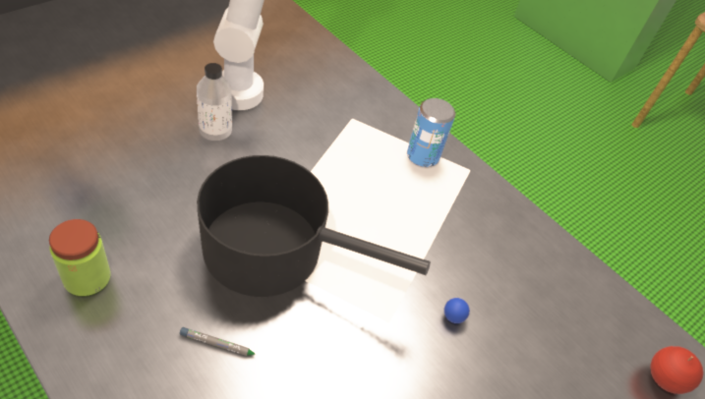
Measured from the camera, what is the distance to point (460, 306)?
0.967 metres

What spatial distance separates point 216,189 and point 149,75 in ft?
1.335

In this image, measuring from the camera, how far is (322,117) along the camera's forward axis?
1261 mm

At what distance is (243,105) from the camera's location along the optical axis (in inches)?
48.35

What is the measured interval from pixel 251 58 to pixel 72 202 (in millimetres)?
417

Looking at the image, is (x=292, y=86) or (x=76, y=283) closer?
(x=76, y=283)

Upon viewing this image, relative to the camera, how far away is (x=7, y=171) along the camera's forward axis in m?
1.060

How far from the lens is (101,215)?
1028 millimetres

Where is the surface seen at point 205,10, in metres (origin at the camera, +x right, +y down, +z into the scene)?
(-0.341, -0.437, 1.442)

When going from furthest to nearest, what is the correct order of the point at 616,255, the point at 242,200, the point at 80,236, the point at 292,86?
1. the point at 616,255
2. the point at 292,86
3. the point at 242,200
4. the point at 80,236

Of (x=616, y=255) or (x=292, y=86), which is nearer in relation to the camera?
(x=292, y=86)

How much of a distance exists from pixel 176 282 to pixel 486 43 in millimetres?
2001

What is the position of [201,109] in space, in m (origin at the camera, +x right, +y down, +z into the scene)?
(-0.275, -0.163, 1.129)

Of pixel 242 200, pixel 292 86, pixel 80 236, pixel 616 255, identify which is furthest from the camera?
pixel 616 255

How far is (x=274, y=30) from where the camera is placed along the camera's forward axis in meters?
1.428

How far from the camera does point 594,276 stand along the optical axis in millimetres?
1093

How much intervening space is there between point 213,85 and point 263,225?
0.263 meters

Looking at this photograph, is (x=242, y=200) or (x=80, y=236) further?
(x=242, y=200)

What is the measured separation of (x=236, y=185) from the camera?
1037mm

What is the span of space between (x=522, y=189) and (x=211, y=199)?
1346 mm

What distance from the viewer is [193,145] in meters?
1.160

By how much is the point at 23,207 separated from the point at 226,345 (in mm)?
429

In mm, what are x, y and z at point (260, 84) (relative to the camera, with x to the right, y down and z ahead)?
(-185, -230, 1247)
